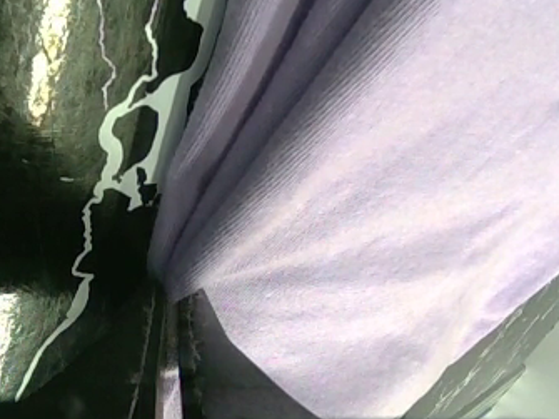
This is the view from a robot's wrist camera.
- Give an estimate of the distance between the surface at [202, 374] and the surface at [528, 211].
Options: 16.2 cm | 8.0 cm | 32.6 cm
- 16.2 cm
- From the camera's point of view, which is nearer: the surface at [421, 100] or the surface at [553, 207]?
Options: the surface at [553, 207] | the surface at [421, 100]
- the surface at [421, 100]
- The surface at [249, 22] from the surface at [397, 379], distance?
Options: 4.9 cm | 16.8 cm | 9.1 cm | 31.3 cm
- 16.8 cm
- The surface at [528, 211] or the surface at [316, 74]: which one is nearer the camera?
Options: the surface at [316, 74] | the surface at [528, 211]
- the surface at [316, 74]
